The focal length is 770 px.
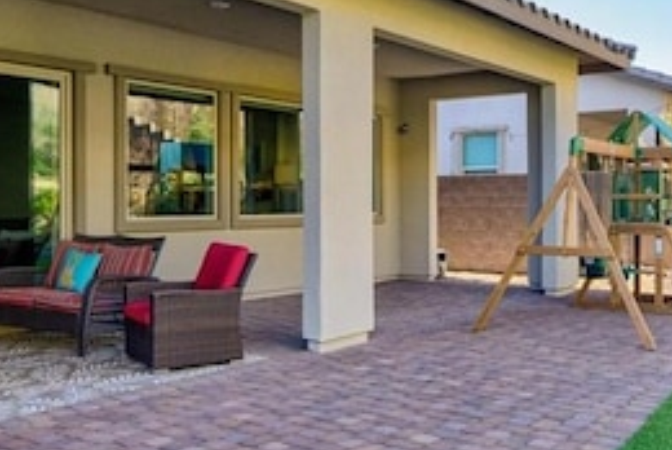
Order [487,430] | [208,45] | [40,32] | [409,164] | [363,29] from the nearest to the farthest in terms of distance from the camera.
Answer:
[487,430], [363,29], [40,32], [208,45], [409,164]

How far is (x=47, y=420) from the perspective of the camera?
16.4ft

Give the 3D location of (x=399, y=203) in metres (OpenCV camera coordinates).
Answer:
(1.13, -0.37, 12.87)

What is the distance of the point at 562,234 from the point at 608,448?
18.3 ft

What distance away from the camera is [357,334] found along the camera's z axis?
281 inches

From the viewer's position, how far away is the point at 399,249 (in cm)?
1293

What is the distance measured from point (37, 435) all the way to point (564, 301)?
6836 millimetres

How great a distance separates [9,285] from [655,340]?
5988 mm

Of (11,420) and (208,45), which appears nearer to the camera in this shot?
(11,420)

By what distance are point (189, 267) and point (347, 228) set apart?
11.0 feet

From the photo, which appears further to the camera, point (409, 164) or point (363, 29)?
point (409, 164)

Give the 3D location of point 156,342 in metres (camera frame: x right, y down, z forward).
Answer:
(-1.30, 0.88, 6.15)

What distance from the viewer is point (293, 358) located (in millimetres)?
6596

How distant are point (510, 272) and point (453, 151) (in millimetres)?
11894

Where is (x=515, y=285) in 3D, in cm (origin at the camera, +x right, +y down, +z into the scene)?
(275, 91, 1130)

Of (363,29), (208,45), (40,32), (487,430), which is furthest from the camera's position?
(208,45)

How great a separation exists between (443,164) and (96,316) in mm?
13398

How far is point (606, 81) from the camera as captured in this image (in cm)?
1623

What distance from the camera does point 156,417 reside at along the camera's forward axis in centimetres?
499

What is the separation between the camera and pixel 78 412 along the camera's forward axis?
5.16 meters

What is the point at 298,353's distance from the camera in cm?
680

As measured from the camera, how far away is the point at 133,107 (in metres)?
9.08
